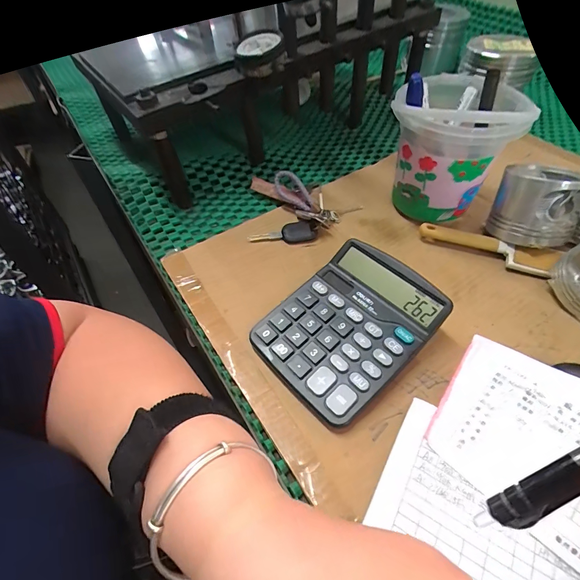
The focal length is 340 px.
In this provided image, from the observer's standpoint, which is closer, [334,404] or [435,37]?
[334,404]

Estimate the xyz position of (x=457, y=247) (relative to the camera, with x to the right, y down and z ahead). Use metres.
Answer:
(0.190, -0.049, 0.384)

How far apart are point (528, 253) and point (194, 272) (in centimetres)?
35.8

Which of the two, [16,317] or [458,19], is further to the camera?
[458,19]

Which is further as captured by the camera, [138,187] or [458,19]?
[458,19]

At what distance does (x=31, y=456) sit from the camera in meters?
0.161

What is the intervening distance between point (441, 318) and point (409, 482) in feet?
0.425

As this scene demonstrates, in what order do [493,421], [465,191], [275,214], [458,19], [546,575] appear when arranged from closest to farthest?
[546,575] → [493,421] → [465,191] → [275,214] → [458,19]

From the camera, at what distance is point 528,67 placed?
554 millimetres

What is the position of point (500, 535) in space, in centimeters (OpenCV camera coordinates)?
(13.0, 15.2, 21.0)

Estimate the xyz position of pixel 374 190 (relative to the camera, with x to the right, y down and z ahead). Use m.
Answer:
(0.114, -0.134, 0.456)

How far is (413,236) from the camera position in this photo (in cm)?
40.2

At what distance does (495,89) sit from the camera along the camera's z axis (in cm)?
36.9

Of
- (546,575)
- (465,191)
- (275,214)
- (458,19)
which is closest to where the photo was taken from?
(546,575)

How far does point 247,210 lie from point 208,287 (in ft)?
0.461

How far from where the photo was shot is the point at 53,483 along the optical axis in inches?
6.32

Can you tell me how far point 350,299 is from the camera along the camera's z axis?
1.016 ft

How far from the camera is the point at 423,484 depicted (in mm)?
227

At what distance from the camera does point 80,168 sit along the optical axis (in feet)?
1.868

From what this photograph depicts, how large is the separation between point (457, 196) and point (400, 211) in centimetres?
7.1

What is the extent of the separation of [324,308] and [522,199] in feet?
0.812

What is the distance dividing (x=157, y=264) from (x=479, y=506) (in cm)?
36.1

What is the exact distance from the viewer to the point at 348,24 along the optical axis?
46.0 cm
